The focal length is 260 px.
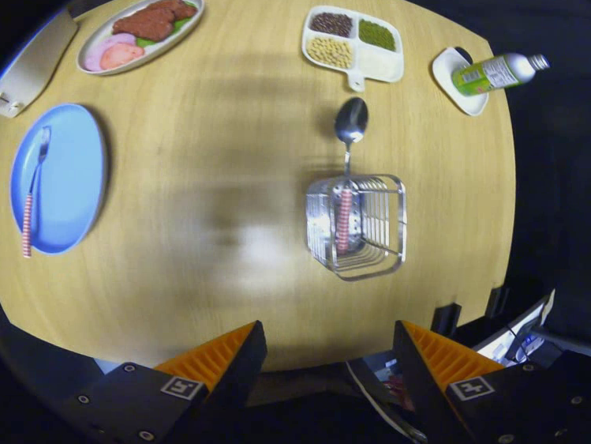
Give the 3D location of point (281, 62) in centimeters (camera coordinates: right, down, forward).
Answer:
(-2.7, -22.8, 26.8)

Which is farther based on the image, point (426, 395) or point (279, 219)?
point (279, 219)

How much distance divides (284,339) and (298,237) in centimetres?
16.0

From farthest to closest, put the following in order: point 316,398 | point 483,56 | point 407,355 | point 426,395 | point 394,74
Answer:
point 483,56, point 394,74, point 316,398, point 407,355, point 426,395

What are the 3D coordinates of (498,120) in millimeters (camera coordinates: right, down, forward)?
(393, -238, 358)

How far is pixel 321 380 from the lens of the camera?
295 millimetres

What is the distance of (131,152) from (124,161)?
0.01 m

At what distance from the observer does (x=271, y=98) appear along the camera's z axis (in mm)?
273

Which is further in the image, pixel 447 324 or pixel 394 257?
pixel 447 324

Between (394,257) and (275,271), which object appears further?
(394,257)

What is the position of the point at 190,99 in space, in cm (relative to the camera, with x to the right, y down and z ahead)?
(-12.9, -16.1, 25.3)

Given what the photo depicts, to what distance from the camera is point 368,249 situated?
31.4 centimetres

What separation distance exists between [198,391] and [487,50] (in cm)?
75.1

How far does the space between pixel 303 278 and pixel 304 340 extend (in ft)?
0.35

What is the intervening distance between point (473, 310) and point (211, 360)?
1.699 ft

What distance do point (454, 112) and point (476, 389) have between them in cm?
43.7

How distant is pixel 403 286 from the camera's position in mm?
346

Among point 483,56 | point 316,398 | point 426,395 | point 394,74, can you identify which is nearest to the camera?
point 426,395

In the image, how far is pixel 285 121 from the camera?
0.920 ft

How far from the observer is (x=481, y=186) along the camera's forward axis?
361mm

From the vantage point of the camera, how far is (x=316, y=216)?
28.4 centimetres

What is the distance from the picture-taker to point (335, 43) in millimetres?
268

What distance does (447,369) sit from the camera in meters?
0.07
